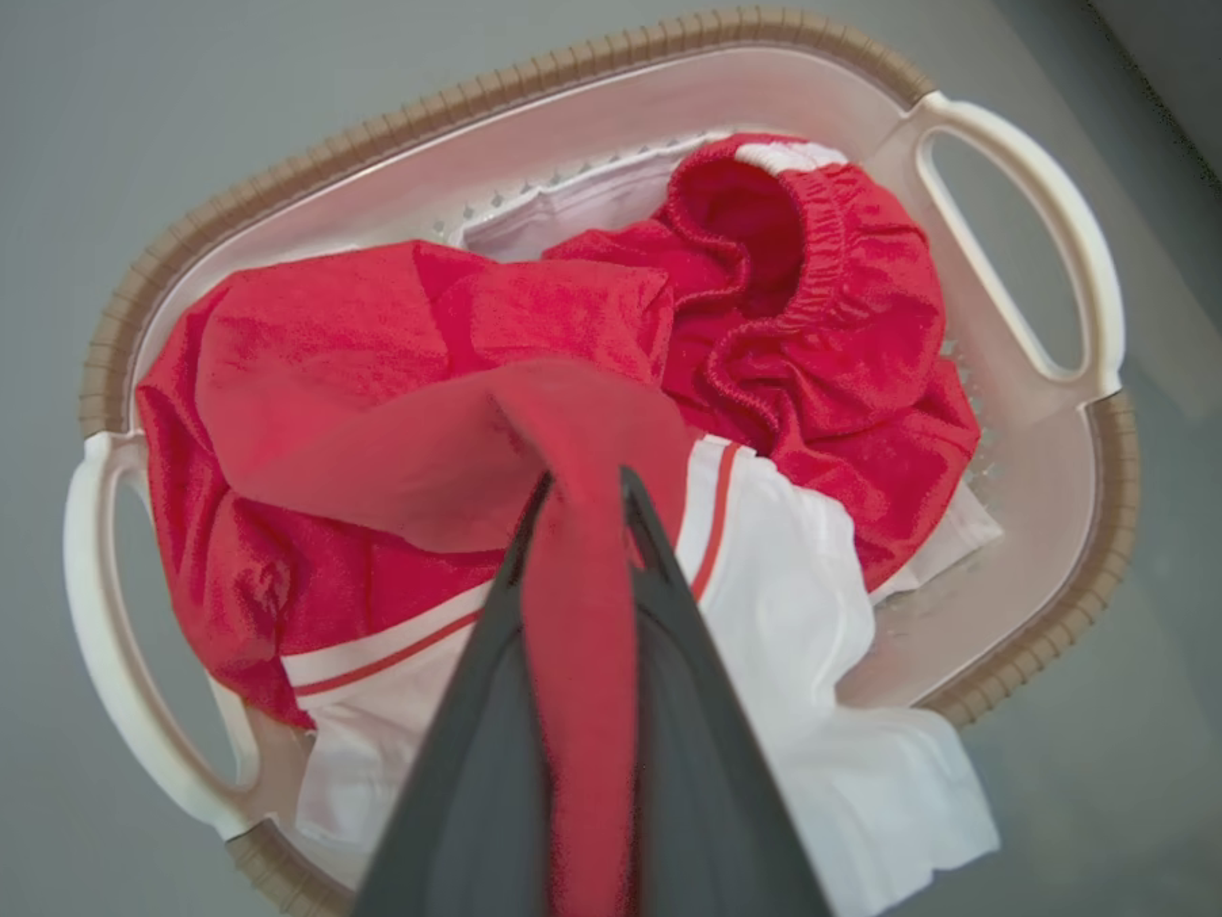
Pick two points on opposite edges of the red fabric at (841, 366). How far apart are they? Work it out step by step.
Actual size ≈ 15.7 cm
Edge pixels: (674, 173), (952, 494)
Size in pixels = sqrt((952 - 674)^2 + (494 - 173)^2) = 425 px
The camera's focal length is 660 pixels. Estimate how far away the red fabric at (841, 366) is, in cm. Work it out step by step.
Depth = focal length * actual size / size in pixels = 660 * 15.7 / 425 = 24.4 cm
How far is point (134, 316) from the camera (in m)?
0.194
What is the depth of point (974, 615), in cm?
21.6
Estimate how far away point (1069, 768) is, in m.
0.331
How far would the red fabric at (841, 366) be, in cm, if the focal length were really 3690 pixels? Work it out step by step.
Depth = focal length * actual size / size in pixels = 3690 * 15.7 / 425 = 136.3 cm
